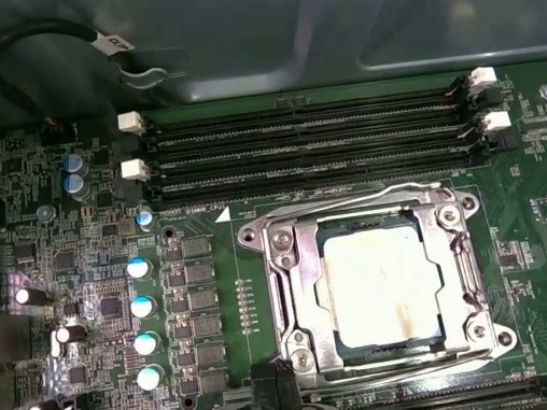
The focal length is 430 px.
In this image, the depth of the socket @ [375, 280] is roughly 6.6 inches.
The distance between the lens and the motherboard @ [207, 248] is 6.6 inches.
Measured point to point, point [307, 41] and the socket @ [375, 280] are 3.8 inches apart.
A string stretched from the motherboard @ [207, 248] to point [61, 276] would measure 2.4 inches.
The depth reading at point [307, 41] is 6.6 inches.
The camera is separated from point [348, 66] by 7.3 inches.
